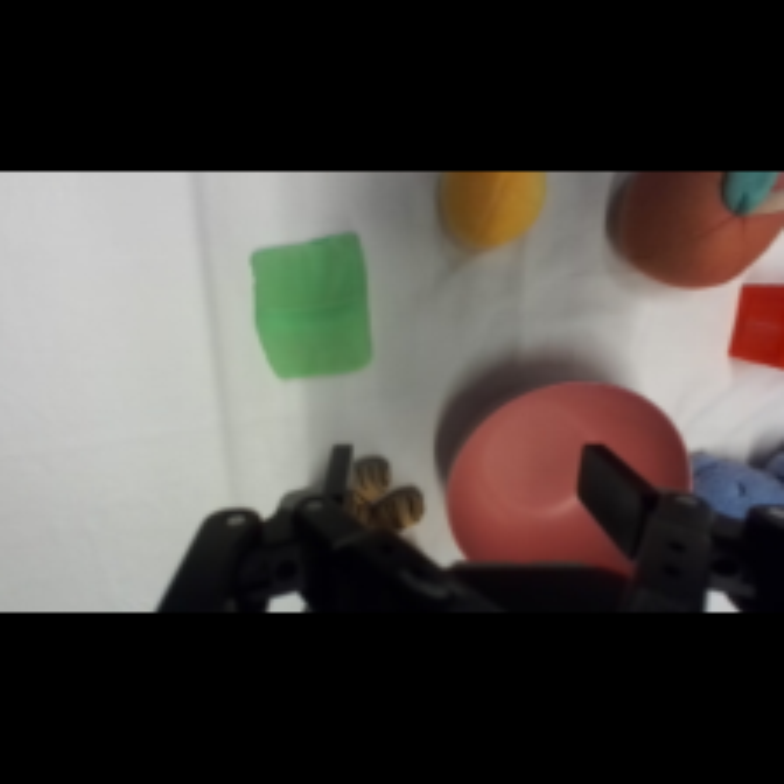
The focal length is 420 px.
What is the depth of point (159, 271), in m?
0.314
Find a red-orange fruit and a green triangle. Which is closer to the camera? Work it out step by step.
Red-orange fruit: pixel (691, 229), depth ≈ 25.8 cm
Green triangle: pixel (313, 306), depth ≈ 28.5 cm
Compare the depths: 25.8 < 28.5
Closer: red-orange fruit
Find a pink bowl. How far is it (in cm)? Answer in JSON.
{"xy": [558, 474], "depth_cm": 36.3}
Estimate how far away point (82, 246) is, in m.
0.308
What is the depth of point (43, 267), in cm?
31.2
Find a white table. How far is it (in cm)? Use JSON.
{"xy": [106, 351], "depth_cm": 33.0}
